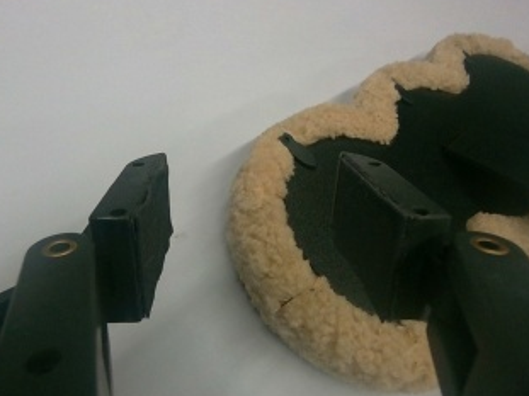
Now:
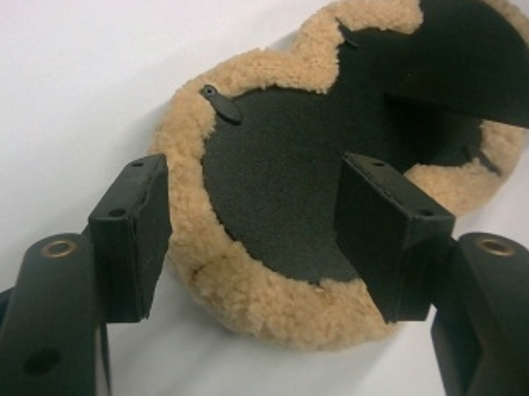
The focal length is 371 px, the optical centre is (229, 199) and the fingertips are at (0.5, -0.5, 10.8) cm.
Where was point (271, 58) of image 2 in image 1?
[339, 111]
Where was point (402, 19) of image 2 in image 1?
[450, 80]
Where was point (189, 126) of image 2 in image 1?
[273, 169]
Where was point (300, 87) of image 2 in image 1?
[365, 138]
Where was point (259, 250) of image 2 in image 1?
[342, 286]
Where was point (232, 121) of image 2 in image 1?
[308, 166]
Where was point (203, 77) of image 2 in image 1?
[280, 126]
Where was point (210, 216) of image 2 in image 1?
[296, 251]
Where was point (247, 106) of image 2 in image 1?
[320, 153]
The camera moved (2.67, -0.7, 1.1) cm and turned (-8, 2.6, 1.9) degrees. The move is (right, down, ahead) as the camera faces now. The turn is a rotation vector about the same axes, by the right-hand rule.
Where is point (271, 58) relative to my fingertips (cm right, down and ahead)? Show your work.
Same point in image 1: (339, 111)
Lens distortion: small
With the camera's turn undone = (339, 111) rotated by (8, -2.6, -1.9) degrees = (321, 52)
Shift in x = 321 - 271 = 50 px
Pixels from centre = 321 - 229 = 92 px
Depth = (focal length * move right - pixels from centre * move ahead) / shift = (371 * 2.67 - 92 * 1.1) / 50 = (990.57 - 101.2) / 50 = 889.37 / 50 = 17.8 cm
Right of the camera = (x - centre x) * depth / focal length = (271 - 229) * 17.8 / 371 = 2.0 cm
Down from the camera = (y - centre y) * depth / focal length = (58 - 199) * 17.8 / 371 = -6.8 cm
From the fingertips = (right, down, depth) - fingertips = (2.0, -6.8, 17.8) - (0.5, -0.5, 10.8) = (1.5, -6.3, 7.0) cm
Would closing now pinch that exact spot? no
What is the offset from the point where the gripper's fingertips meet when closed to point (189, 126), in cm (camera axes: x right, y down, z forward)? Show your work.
Same point in image 1: (273, 169)
Lens distortion: small
With the camera's turn undone = (273, 169) rotated by (8, -2.6, -1.9) degrees = (255, 115)
Shift in x = 255 - 189 = 66 px
Pixels from centre = 255 - 229 = 26 px
Depth = (focal length * move right - pixels from centre * move ahead) / shift = (371 * 2.67 - 26 * 1.1) / 66 = (990.57 - 28.6) / 66 = 961.97 / 66 = 14.6 cm
Right of the camera = (x - centre x) * depth / focal length = (189 - 229) * 14.6 / 371 = -1.6 cm
Down from the camera = (y - centre y) * depth / focal length = (126 - 199) * 14.6 / 371 = -2.9 cm
From the fingertips = (right, down, depth) - fingertips = (-1.6, -2.9, 14.6) - (0.5, -0.5, 10.8) = (-2.1, -2.4, 3.8) cm
Would closing now pinch that exact spot? no
